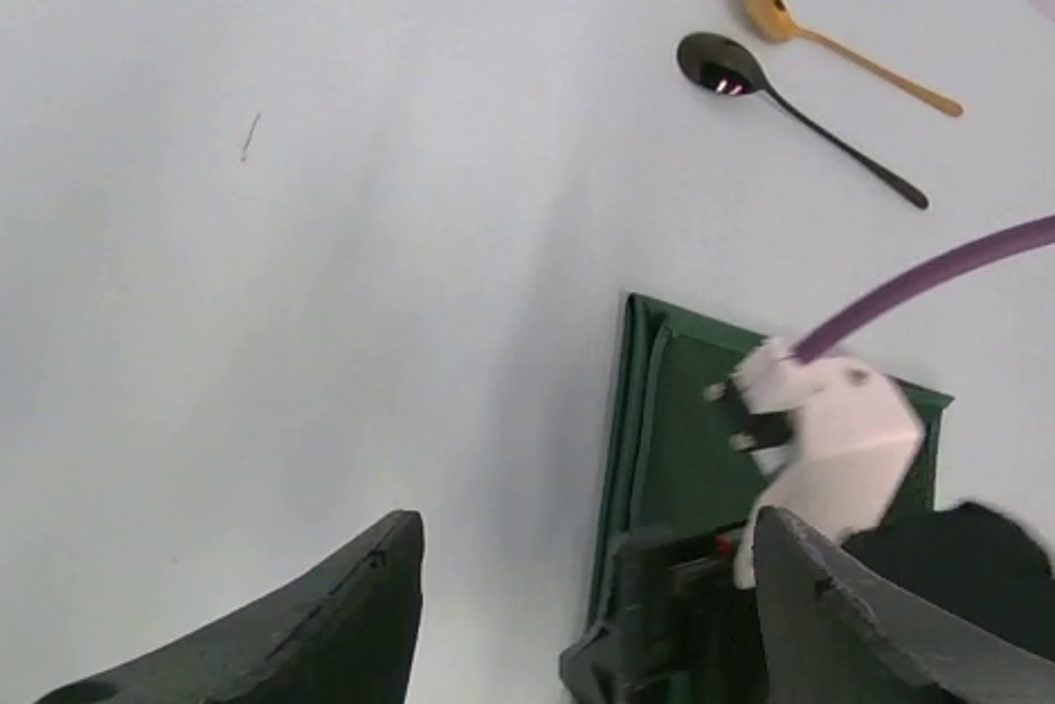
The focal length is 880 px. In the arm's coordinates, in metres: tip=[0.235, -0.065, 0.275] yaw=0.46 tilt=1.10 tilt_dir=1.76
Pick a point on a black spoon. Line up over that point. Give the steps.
Black spoon: pixel (725, 68)
Going straight down, the gripper lands at: (307, 545)
Offset right in the picture ≈ 0.226 m
Offset up in the picture ≈ 0.279 m
Picture right, in the arm's axes = (cos(yaw), sin(yaw)) = (cos(0.46), sin(0.46)) = (0.896, 0.444)
Picture up, in the arm's axes = (-sin(yaw), cos(yaw)) = (-0.444, 0.896)
Move = offset right * picture right + offset up * picture up = 0.226 * (0.896, 0.444) + 0.279 * (-0.444, 0.896) = (0.079, 0.350) m
Target = tip + move = (0.235, -0.065) + (0.079, 0.350) = (0.314, 0.285) m
Distance to move = sqrt(0.079^2 + 0.350^2) = 0.359 m
Already lined up (within 0.02 m)? 0.359 >= 0.02, so no
